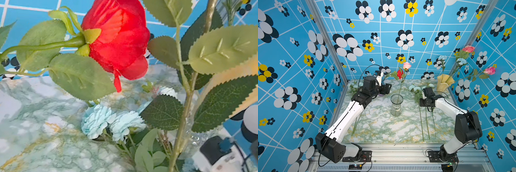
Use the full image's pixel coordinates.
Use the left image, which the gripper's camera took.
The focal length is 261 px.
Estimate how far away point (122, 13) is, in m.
0.215
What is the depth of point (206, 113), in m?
0.187
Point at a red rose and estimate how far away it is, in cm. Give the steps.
Location: (118, 40)
Edge pixels: (89, 47), (148, 30)
Apparent size = √((148 − 89)² + (47 − 30)²) = 61 px
Real size ≈ 5.0 cm
Depth = focal length × real size ÷ apparent size = 261 × 5.0 ÷ 61 = 21.4 cm
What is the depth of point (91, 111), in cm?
55.9
